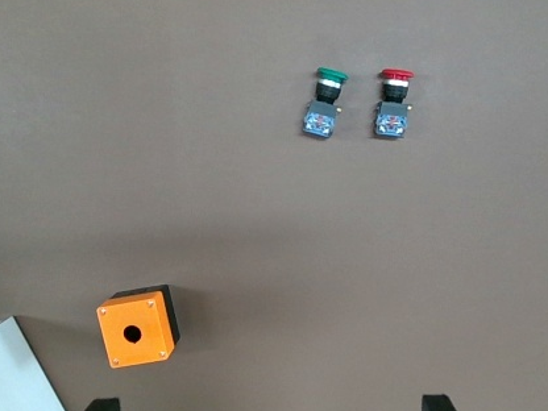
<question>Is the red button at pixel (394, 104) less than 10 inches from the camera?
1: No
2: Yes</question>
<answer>1</answer>
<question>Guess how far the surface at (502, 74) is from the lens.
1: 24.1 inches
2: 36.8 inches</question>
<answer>1</answer>
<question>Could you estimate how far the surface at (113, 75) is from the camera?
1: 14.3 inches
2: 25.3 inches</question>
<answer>2</answer>
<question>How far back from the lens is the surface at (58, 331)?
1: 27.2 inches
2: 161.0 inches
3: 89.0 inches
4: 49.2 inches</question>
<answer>1</answer>
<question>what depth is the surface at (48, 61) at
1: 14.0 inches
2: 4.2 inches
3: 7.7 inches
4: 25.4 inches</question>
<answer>4</answer>
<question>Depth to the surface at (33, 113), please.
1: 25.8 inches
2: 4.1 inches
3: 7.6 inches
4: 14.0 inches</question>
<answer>1</answer>
